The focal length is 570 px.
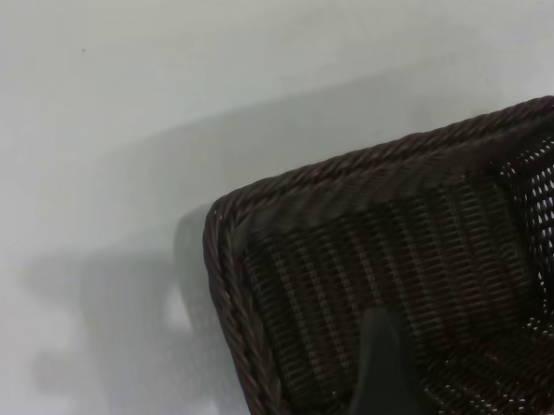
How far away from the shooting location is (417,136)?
1.164 feet

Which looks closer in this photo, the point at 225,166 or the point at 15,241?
the point at 15,241

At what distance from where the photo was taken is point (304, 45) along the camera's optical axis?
0.460m

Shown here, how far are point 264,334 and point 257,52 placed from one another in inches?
8.47

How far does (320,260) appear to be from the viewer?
16.65 inches

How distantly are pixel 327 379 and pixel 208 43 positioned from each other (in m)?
0.266

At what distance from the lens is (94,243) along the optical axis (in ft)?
1.303

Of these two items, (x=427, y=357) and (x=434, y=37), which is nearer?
(x=427, y=357)

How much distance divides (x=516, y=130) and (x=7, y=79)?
1.124 feet

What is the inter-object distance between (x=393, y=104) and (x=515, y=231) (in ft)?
0.466

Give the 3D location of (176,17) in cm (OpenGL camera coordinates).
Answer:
(-7.5, 14.3, -43.7)

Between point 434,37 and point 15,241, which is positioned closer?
point 15,241

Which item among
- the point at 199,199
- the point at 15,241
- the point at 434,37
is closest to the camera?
the point at 15,241

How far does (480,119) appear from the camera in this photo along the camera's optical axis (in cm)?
36.8

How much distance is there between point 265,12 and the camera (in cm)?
45.6

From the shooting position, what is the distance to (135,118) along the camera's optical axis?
1.370 ft

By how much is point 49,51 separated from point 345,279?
267 mm

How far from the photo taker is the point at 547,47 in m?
0.519

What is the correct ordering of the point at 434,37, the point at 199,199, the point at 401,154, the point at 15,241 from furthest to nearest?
1. the point at 434,37
2. the point at 199,199
3. the point at 15,241
4. the point at 401,154

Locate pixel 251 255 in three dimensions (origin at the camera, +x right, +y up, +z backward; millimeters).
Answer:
(-18, -35, -411)

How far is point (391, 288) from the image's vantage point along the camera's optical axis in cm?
43.4

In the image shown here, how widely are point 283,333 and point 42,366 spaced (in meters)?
0.161

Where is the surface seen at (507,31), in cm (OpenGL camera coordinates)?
(20.3, 15.6, -51.1)
